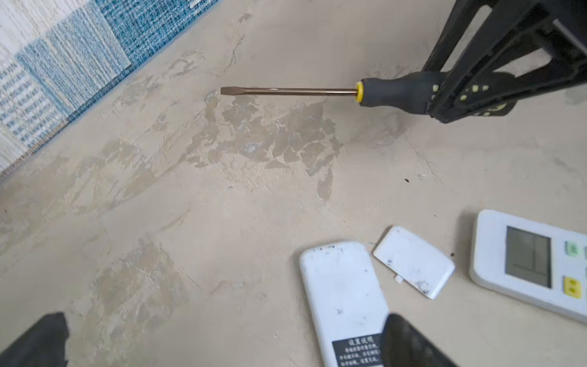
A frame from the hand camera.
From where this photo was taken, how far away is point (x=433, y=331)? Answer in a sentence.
Its depth is about 27.5 cm.
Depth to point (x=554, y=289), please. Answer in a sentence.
The depth is 26.9 cm.
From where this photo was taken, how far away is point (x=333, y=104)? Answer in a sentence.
The depth is 38.5 cm.
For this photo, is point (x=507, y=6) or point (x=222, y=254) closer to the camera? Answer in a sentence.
Point (x=507, y=6) is closer.
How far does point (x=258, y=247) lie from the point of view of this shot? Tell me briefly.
31.0 cm or so.
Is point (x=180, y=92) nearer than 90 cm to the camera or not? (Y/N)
Y
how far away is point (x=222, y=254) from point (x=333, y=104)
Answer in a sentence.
It's about 19.9 cm.
